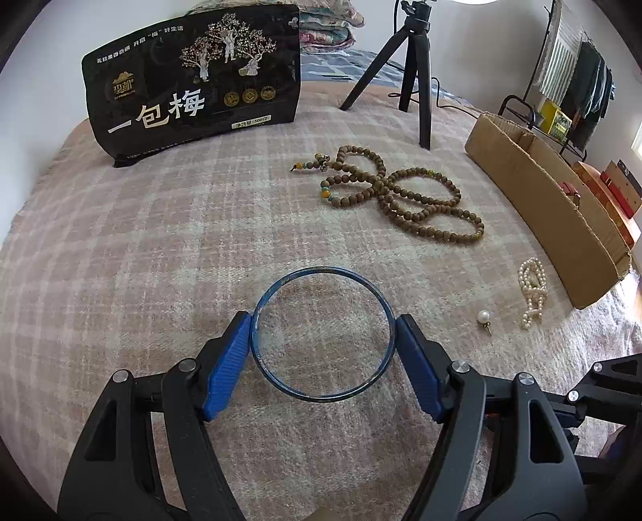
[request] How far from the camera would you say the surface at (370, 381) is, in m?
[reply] 0.104 m from the camera.
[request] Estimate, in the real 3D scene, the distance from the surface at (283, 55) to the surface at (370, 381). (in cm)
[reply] Somewhere around 29.2 cm.
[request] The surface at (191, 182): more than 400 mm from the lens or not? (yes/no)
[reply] no
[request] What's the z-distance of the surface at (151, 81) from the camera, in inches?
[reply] The camera is 6.1 in from the surface at (151, 81).
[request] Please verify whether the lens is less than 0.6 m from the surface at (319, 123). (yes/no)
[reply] yes
